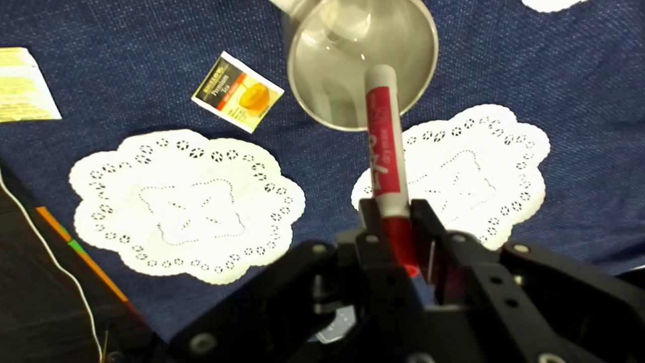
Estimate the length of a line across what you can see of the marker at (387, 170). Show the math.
Real span ≈ 1.5 cm
Endpoints: (371, 173), (404, 169)
Span in the image = √((404 - 371)² + (173 - 169)²) = 33 px
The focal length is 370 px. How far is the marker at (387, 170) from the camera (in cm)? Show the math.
Depth = focal length · real span / span in the image = 370 · 1.5 / 33 = 16.8 cm
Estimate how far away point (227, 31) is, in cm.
29.9
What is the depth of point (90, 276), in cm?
155.2
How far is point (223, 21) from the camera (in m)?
0.294
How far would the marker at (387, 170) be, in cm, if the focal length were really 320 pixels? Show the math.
Depth = focal length · real span / span in the image = 320 · 1.5 / 33 = 14.5 cm
